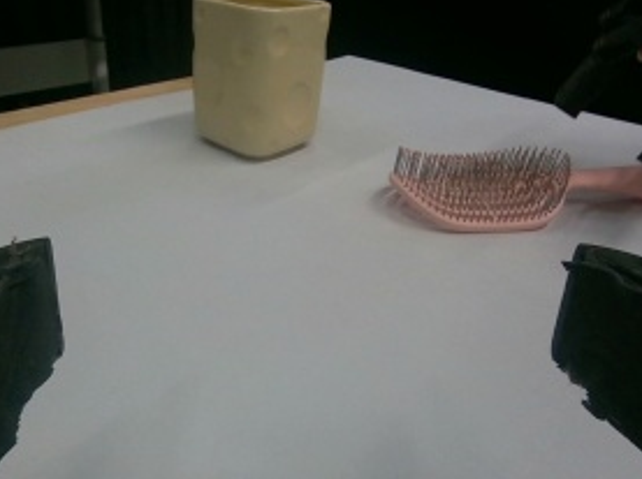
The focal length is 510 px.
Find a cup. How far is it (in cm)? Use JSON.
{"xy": [263, 72], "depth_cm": 34.9}
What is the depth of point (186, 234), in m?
0.296
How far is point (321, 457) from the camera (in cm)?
17.7
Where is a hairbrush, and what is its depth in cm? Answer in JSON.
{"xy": [490, 183], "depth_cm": 33.8}
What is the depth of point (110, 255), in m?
0.273
